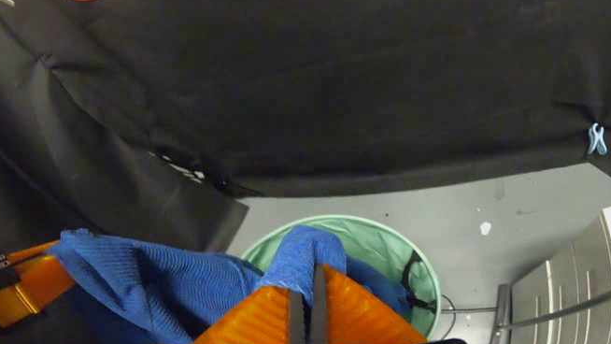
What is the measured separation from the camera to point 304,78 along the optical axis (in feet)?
2.32

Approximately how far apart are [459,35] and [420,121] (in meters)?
0.30

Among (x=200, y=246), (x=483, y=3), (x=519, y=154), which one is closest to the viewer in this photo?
(x=483, y=3)

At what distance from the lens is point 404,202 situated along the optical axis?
1.01 meters

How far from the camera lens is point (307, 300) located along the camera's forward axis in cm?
11.6

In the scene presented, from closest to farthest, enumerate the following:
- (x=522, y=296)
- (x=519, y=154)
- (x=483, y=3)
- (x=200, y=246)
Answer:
(x=483, y=3) < (x=522, y=296) < (x=519, y=154) < (x=200, y=246)

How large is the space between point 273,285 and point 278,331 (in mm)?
35

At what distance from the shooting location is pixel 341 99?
2.471 feet

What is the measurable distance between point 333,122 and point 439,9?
44.7 cm

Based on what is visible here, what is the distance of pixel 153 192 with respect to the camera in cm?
96.9

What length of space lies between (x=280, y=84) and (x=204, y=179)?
1.803 ft

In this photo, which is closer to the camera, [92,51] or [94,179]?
[92,51]

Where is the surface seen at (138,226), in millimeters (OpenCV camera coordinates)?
(-590, 235, 939)

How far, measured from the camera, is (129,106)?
0.80 m

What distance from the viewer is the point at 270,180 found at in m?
1.09

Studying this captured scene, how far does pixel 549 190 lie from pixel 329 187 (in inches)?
32.05

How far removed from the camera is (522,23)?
0.48 m

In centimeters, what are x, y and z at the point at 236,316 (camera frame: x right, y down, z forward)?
(-2.6, 6.4, 10.2)

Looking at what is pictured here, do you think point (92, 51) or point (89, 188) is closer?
point (92, 51)

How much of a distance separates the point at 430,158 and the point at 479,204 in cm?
25.7

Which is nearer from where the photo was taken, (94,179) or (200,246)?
(94,179)

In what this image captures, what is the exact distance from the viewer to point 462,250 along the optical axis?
0.82 m

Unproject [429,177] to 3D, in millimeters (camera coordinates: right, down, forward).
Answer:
(421, 27, 963)
